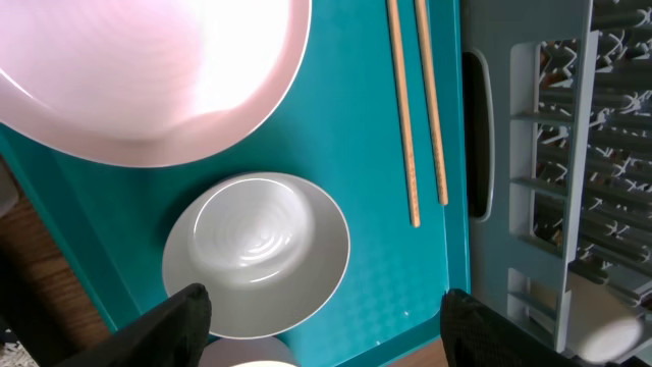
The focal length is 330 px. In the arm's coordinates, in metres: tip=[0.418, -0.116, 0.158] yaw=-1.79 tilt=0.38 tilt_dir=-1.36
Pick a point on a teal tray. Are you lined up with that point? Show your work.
Teal tray: at (327, 141)
Going straight down, the gripper lands at: (252, 174)
Error right in the picture ≈ 0.060 m
Error up in the picture ≈ 0.016 m
Picture right, in the arm's axes = (cos(yaw), sin(yaw)) = (cos(-1.79), sin(-1.79)) = (-0.217, -0.976)
Picture up, in the arm's axes = (-sin(yaw), cos(yaw)) = (0.976, -0.217)
Move = error right × picture right + error up × picture up = 0.060 × (-0.217, -0.976) + 0.016 × (0.976, -0.217) = (0.003, -0.062) m
Target = tip + move = (0.418, -0.116) + (0.003, -0.062) = (0.421, -0.178) m
Length of the move = √(0.003² + (-0.062)²) = 0.062 m
Lined up (within 0.02 m)? 0.062 ≥ 0.02, so no
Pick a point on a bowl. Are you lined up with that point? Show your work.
Bowl: at (259, 243)
Going straight down, the gripper lands at: (252, 174)
Error right in the picture ≈ 0.003 m
Error up in the picture ≈ -0.060 m
Picture right, in the arm's axes = (cos(yaw), sin(yaw)) = (cos(-1.79), sin(-1.79)) = (-0.217, -0.976)
Picture up, in the arm's axes = (-sin(yaw), cos(yaw)) = (0.976, -0.217)
Move = error right × picture right + error up × picture up = 0.003 × (-0.217, -0.976) + (-0.060) × (0.976, -0.217) = (-0.059, 0.010) m
Target = tip + move = (0.418, -0.116) + (-0.059, 0.010) = (0.359, -0.106) m
Length of the move = √((-0.059)² + 0.010²) = 0.060 m
Lined up (within 0.02 m)? 0.060 ≥ 0.02, so no
